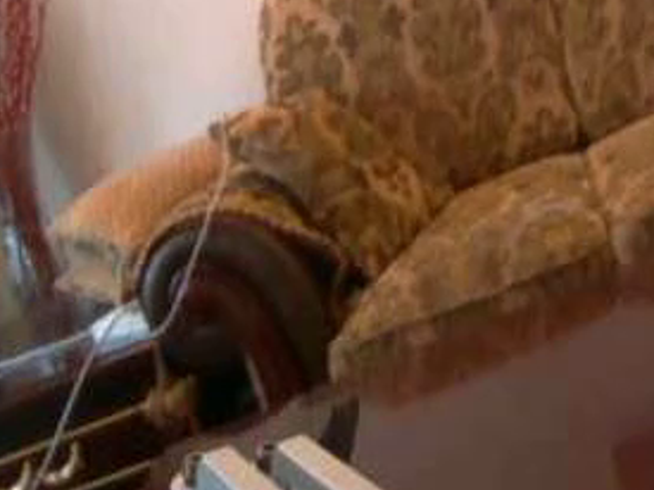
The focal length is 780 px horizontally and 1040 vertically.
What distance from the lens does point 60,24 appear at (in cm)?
242.1

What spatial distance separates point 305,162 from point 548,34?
0.66m

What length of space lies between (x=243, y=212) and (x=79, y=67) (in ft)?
3.85

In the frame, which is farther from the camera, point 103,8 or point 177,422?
point 103,8

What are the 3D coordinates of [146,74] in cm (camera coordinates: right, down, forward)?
(-50.5, -37.4, 238.1)

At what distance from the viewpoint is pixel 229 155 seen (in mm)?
1557

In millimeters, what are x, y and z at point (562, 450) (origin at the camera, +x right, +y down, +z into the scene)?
(192, 127, 619)

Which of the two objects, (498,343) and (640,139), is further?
(640,139)

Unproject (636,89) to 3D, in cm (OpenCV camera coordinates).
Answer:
(71.6, -27.0, 169.1)

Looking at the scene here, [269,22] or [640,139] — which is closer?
[640,139]

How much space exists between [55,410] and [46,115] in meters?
1.02

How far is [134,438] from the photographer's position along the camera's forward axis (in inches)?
63.02

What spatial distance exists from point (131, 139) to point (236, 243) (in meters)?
1.08

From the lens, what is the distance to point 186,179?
1.94 m

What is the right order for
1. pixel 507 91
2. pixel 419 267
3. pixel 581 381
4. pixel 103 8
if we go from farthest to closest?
pixel 103 8 → pixel 507 91 → pixel 419 267 → pixel 581 381

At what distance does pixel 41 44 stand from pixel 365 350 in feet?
4.94

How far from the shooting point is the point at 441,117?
1835mm

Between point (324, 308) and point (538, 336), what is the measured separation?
65.8 cm

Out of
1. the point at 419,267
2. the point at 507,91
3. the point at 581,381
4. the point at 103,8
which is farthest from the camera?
the point at 103,8

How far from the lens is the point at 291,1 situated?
195.2 centimetres

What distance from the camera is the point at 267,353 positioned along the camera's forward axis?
4.785ft

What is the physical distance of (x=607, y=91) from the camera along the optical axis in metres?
1.72

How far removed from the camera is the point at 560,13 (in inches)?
69.40
